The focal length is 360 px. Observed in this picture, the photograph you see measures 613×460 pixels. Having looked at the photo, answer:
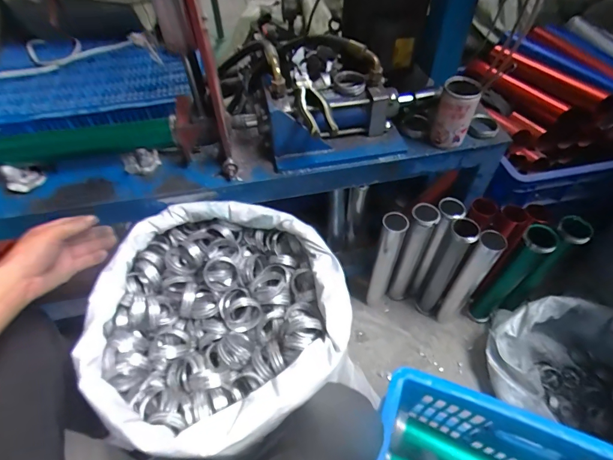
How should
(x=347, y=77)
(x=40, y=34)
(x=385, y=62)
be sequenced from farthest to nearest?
(x=40, y=34), (x=385, y=62), (x=347, y=77)

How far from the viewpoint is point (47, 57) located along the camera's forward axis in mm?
1299

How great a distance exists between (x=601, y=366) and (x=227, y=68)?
3.802 ft

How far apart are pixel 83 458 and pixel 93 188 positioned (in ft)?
1.974

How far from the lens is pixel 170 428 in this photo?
0.432 metres

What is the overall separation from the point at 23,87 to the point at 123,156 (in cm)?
79.3

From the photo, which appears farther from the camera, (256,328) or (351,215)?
(351,215)

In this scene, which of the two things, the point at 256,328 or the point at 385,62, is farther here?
the point at 385,62

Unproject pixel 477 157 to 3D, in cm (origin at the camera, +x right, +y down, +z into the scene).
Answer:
(33.5, -14.3, 69.9)

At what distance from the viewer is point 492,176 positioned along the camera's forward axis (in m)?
0.760

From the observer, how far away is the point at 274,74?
23.43 inches

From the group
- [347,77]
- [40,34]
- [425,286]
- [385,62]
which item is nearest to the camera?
[347,77]

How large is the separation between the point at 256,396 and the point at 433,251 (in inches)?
23.13

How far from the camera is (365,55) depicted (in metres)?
0.603

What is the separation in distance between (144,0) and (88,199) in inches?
13.46

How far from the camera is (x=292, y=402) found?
1.447ft

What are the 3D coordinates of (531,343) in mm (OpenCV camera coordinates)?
(582, 294, 920)

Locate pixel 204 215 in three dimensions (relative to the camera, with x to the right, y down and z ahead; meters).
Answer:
(-0.183, -0.025, 0.637)

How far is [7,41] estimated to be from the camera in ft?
4.562

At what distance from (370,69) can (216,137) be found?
292 millimetres

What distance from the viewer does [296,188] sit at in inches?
26.26

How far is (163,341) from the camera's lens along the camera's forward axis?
0.573m
